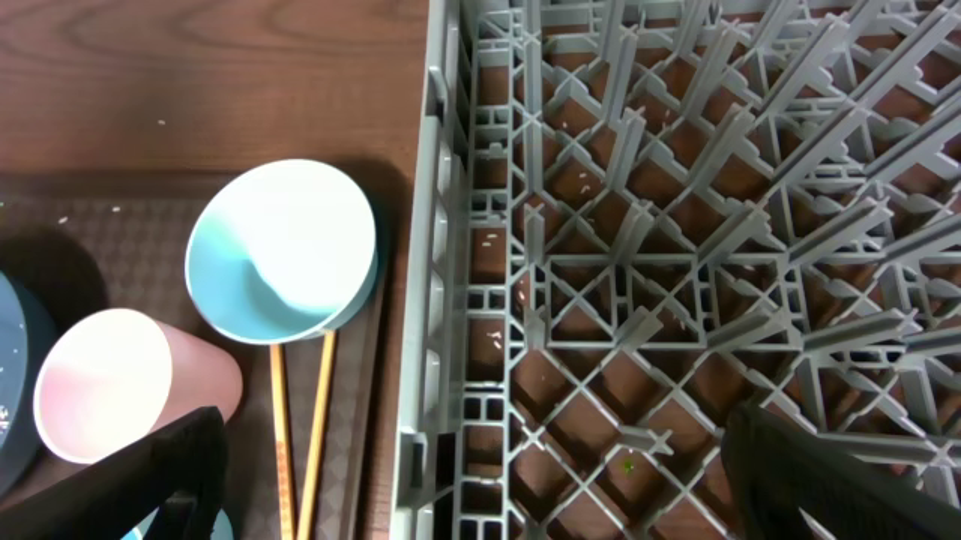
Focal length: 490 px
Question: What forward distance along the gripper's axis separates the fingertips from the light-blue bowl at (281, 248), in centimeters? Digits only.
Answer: 24.1

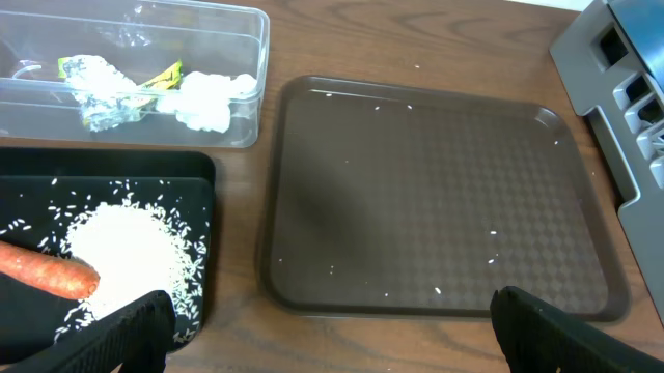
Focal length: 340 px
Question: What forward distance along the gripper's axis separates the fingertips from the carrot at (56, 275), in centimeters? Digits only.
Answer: 15.5

